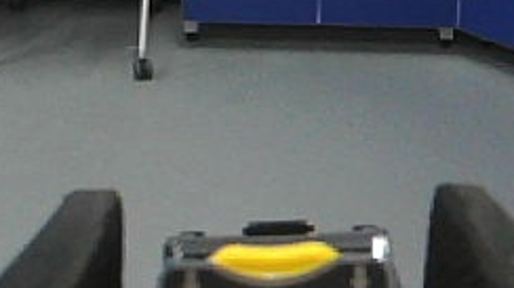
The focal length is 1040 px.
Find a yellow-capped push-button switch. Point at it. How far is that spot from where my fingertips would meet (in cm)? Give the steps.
Where the fingertips would meet: pixel (273, 265), depth ≈ 12.0 cm
Yellow-capped push-button switch: pixel (268, 261), depth ≈ 11.4 cm
Ahead = object depth - fingertip depth = 11.4 - 12.0 = -0.6 cm
Right of the fingertips ≈ 0.0 cm
Down from the fingertips ≈ -0.2 cm
Total distance = sqrt(ahead^2 + right^2 + down^2) = sqrt((-0.6)^2 + 0.0^2 + (-0.2)^2) = 0.6 cm
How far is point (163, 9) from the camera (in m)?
3.268
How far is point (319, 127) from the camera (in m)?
2.531
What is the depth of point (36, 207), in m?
2.167
